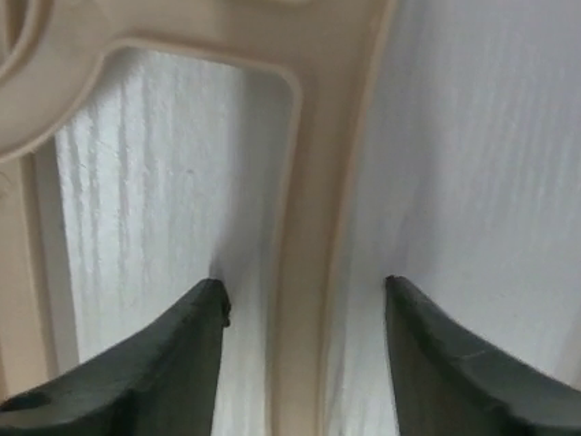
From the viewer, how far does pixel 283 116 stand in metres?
0.13

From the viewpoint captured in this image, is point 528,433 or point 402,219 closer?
point 528,433

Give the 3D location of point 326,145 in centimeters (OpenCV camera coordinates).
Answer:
(0.8, -1.6, 13.4)

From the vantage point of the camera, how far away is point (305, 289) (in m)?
0.15

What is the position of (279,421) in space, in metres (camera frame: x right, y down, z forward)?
(-0.003, 0.058, 0.168)

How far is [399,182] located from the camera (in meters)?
0.14

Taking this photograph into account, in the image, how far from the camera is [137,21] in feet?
0.39

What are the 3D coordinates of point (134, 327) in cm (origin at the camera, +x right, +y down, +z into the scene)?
(-4.0, 2.8, 15.3)

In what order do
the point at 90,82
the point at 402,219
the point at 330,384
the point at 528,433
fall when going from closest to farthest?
the point at 528,433, the point at 90,82, the point at 402,219, the point at 330,384

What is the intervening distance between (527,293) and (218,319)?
0.08 metres

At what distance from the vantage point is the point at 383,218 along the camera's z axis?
14.2 centimetres

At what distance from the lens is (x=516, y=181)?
5.47 inches

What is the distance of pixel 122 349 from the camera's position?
9.8 centimetres

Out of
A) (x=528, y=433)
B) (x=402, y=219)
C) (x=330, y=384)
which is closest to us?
(x=528, y=433)

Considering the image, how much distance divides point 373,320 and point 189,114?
70 mm

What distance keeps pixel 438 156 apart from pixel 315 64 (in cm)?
3.6

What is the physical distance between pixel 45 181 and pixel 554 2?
0.387 feet

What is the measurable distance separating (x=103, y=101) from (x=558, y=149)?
10.4 cm

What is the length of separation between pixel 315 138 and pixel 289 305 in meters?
0.04

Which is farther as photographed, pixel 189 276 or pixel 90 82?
pixel 189 276

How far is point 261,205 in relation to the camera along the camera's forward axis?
0.14 metres

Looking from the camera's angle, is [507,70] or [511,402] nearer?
[511,402]

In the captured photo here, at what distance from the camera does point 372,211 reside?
0.465 ft
